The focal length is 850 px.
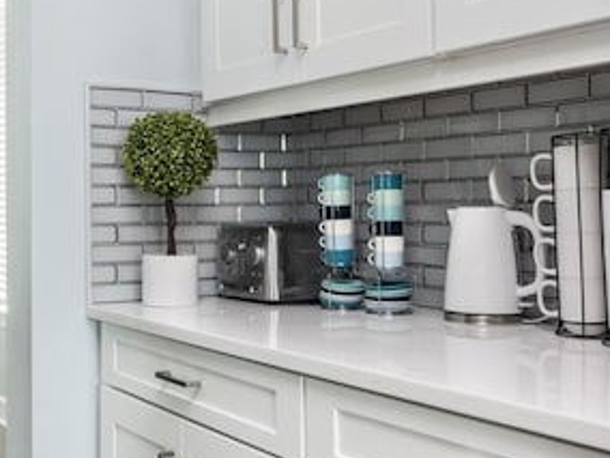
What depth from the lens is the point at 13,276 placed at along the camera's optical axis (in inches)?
79.1

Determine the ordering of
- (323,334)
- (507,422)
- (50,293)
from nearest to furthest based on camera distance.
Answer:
1. (507,422)
2. (323,334)
3. (50,293)

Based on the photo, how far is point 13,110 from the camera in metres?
2.00

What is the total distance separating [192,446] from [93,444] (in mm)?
471

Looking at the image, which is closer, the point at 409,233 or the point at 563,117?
the point at 563,117

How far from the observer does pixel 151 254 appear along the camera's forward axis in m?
2.05

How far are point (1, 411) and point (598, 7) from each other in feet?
13.1

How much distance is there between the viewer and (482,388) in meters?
1.09

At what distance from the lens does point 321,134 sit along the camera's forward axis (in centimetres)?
232

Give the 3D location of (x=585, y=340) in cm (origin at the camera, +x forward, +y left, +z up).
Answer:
(147, -46, -18)

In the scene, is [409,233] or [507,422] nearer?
[507,422]

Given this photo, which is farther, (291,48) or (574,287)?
(291,48)

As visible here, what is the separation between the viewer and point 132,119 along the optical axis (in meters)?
2.07

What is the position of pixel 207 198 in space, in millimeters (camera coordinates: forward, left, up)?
(2211, 257, 79)

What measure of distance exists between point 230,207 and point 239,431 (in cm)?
84

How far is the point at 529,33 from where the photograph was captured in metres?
1.35

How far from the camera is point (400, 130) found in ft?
6.72

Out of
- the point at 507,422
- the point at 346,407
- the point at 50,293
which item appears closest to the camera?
the point at 507,422

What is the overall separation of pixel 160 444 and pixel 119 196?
2.03 ft

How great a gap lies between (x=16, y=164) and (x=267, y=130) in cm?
68

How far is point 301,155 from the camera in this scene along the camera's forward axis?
2.36m

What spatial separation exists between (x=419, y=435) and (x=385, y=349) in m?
0.24

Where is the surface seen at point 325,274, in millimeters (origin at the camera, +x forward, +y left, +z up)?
(2092, -47, -109)
